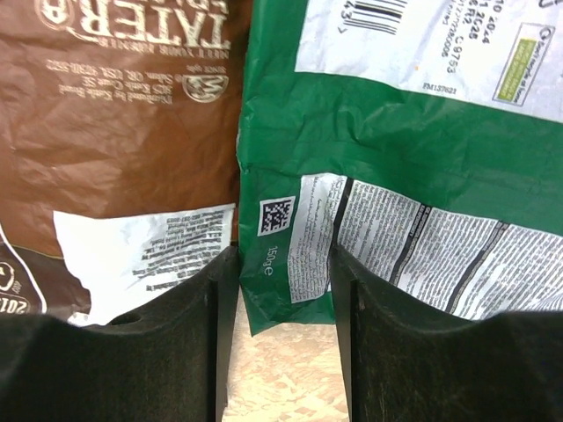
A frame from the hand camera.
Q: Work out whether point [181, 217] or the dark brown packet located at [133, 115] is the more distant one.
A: point [181, 217]
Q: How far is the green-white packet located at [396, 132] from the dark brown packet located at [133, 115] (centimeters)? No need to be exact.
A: 8 centimeters
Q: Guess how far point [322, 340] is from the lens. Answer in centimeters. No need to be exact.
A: 20 centimeters
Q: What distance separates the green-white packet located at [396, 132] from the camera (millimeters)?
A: 111 millimeters
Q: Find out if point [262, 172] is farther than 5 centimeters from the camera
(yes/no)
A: yes
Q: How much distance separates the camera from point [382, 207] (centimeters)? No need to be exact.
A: 13 centimeters
